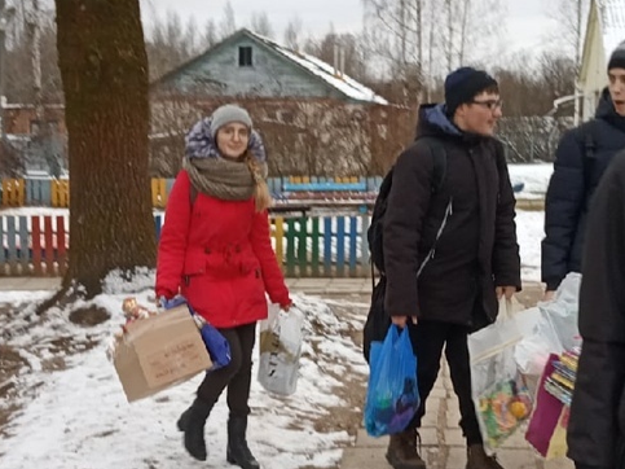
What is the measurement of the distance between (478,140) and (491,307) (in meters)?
0.75

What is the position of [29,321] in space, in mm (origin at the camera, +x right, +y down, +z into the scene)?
(-2084, 648, 8350)

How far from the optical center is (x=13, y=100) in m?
60.2

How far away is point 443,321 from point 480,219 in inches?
19.4

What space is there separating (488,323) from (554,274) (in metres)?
0.40

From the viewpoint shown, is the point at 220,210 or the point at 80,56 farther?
the point at 80,56

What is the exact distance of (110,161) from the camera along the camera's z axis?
26.8 feet

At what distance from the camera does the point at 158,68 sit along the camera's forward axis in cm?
5458

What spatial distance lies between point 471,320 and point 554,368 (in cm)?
117

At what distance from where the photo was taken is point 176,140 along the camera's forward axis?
2819cm

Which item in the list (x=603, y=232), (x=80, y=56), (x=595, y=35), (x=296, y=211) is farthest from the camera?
(x=595, y=35)

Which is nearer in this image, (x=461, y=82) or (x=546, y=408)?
(x=546, y=408)

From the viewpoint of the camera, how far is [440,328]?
16.9 ft

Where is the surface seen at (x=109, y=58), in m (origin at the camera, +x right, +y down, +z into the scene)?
(-1.43, -1.23, 8.08)

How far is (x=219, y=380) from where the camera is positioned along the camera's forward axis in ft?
17.6

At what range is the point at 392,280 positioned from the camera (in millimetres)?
4896

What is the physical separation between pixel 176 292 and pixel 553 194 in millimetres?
1747

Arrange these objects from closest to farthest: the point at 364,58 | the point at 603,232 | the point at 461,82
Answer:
the point at 603,232 → the point at 461,82 → the point at 364,58

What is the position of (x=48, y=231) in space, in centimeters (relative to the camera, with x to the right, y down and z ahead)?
(-350, -3, 1514)

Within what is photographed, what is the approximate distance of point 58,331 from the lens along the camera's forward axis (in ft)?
26.3

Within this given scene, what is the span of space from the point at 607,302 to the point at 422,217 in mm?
2614

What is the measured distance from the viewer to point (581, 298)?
2412mm

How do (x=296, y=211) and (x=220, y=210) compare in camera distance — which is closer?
(x=220, y=210)
